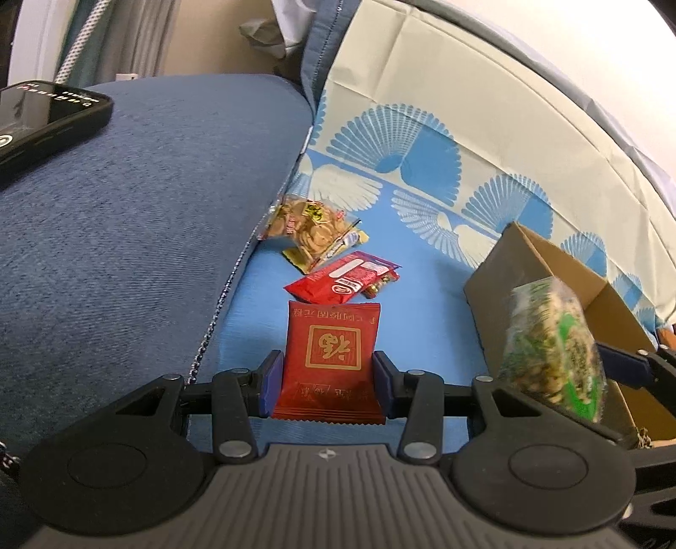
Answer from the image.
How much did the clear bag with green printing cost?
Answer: The photo doesn't show its price, so I can't tell.
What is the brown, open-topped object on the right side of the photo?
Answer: A cardboard box
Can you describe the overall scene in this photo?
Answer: A black gripper holds a red packet over a sofa seat covered in blue and cream fabric with a fan-like pattern. More small packets lie on the seat behind it, and an open cardboard box is on the right. A blue armrest fills the left side, with a black device resting on it.
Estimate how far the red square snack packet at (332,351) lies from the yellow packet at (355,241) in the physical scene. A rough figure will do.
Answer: 28 centimeters
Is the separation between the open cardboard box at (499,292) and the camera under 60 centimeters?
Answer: yes
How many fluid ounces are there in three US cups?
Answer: Three US cups equal 24 US fluid ounces.
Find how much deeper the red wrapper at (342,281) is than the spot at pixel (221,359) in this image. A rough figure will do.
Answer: 9 centimeters
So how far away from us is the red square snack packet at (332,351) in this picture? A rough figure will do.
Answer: 15 centimeters
